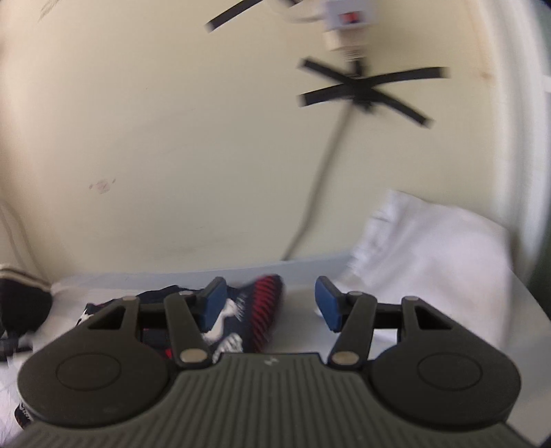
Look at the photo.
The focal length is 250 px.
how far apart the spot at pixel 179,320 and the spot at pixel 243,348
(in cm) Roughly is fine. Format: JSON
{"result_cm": 20}
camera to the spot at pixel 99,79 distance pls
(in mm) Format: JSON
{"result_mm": 390}
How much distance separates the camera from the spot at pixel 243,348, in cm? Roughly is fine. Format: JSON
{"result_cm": 25}
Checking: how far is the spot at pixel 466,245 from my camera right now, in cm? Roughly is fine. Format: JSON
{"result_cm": 24}
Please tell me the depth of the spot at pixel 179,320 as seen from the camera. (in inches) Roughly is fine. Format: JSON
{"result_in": 3}
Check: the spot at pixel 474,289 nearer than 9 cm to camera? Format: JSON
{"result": false}
